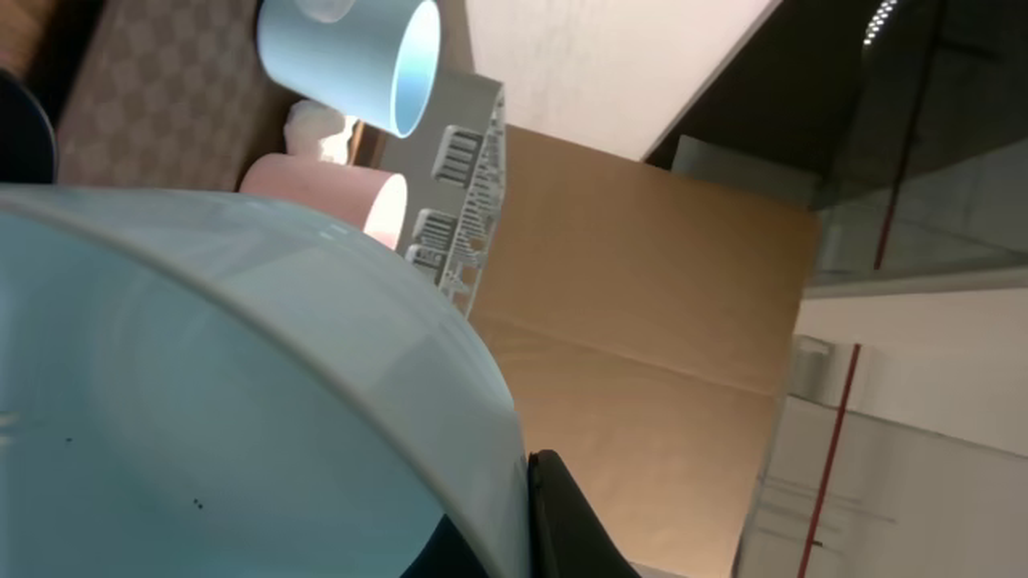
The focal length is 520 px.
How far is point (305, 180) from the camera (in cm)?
30.5
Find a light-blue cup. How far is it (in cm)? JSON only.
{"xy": [358, 61], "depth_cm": 26.9}
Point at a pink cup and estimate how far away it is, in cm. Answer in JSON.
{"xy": [355, 193], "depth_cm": 29.9}
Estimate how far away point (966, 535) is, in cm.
255.4
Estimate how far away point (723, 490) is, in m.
1.083
